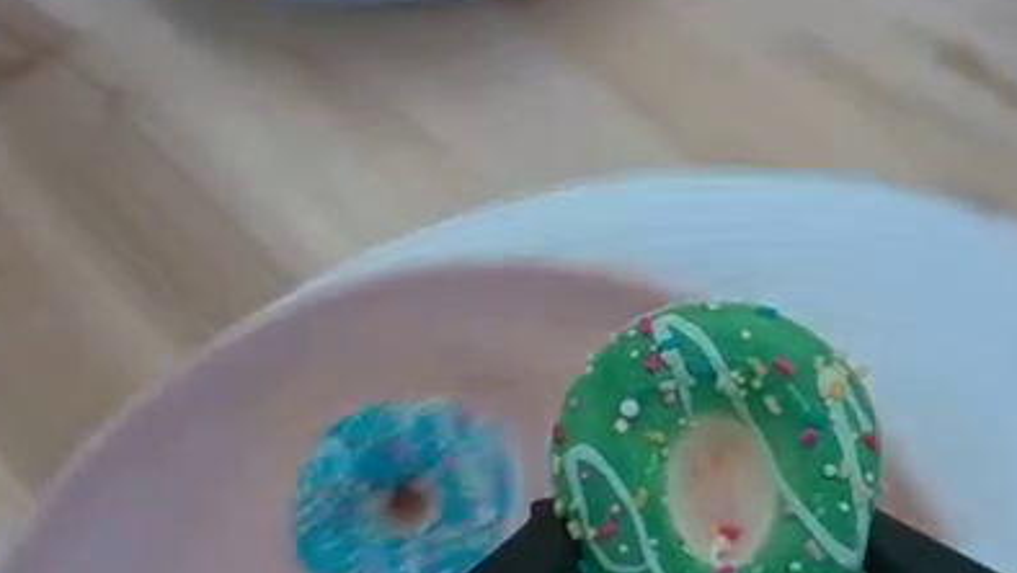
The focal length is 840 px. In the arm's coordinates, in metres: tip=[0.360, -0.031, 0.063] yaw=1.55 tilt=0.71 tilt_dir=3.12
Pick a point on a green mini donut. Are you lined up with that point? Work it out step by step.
Green mini donut: pixel (716, 437)
Spot straight below the gripper: (702, 536)
Error right in the picture ~ 0.000 m
Error up in the picture ~ 0.007 m
Picture right, in the arm's axes = (cos(yaw), sin(yaw)) = (cos(1.55), sin(1.55)) = (0.021, 1.000)
Picture up, in the arm's axes = (-sin(yaw), cos(yaw)) = (-1.000, 0.021)
Move = error right * picture right + error up * picture up = 0.000 * (0.021, 1.000) + 0.007 * (-1.000, 0.021) = (-0.007, 0.000) m
Goal = tip + move = (0.360, -0.031) + (-0.007, 0.000) = (0.353, -0.031) m
Length of the move = sqrt((-0.007)**2 + 0.000**2) = 0.007 m
Lined up (within 0.02 m)? 0.007 < 0.02, so yes
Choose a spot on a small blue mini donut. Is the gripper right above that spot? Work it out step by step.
Small blue mini donut: pixel (406, 499)
Spot straight below the gripper: (702, 536)
Error right in the picture ~ -0.053 m
Error up in the picture ~ 0.018 m
Picture right, in the arm's axes = (cos(yaw), sin(yaw)) = (cos(1.55), sin(1.55)) = (0.021, 1.000)
Picture up, in the arm's axes = (-sin(yaw), cos(yaw)) = (-1.000, 0.021)
Move = error right * picture right + error up * picture up = -0.053 * (0.021, 1.000) + 0.018 * (-1.000, 0.021) = (-0.019, -0.053) m
Goal = tip + move = (0.360, -0.031) + (-0.019, -0.053) = (0.341, -0.084) m
Length of the move = sqrt((-0.019)**2 + (-0.053)**2) = 0.056 m
Lined up (within 0.02 m)? 0.056 >= 0.02, so no
